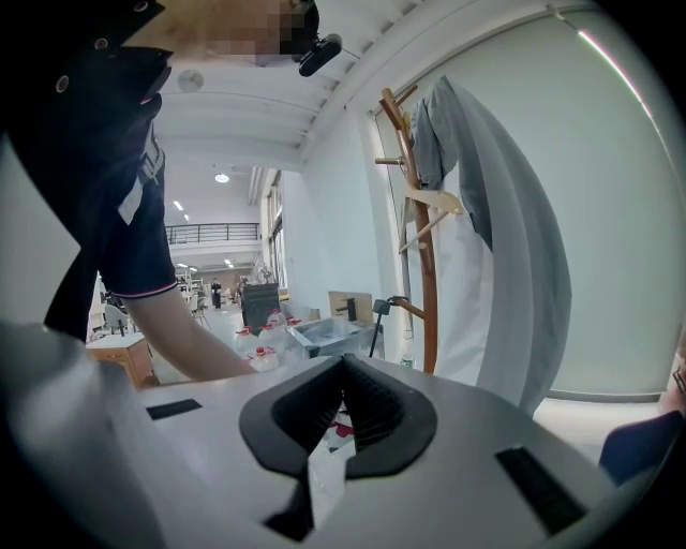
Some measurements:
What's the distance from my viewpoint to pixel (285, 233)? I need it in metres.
2.90m

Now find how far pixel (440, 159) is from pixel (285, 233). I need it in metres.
3.02m

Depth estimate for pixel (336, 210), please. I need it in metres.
1.39m

